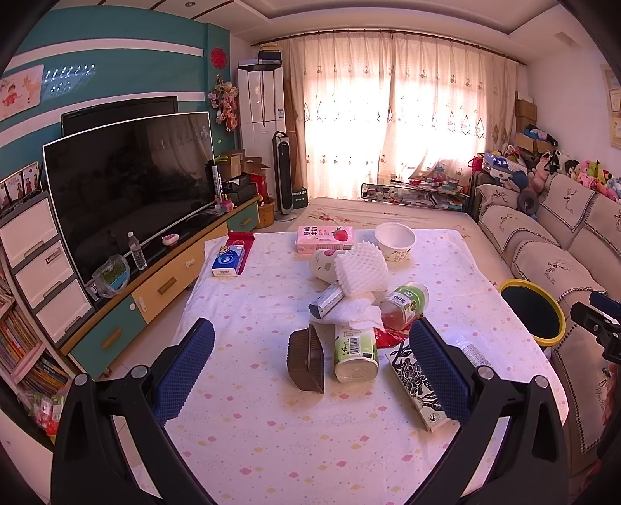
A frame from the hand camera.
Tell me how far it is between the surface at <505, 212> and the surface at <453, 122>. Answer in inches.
The Euclidean distance from the surface at <505, 212> to the surface at <453, 122> measures 54.8 in.
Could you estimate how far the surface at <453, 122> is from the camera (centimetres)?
Relative to the camera, the surface at <453, 122> sits at a depth of 212.9 cm.
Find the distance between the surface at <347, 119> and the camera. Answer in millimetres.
The estimated depth of the surface at <347, 119> from the camera is 2519 mm.
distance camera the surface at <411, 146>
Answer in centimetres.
Along the camera's viewing axis, the surface at <411, 146> is 247.8 cm out.
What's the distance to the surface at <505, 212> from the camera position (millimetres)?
From where the picture was taken, the surface at <505, 212> is about 1463 mm away.
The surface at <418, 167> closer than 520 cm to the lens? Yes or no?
Yes.
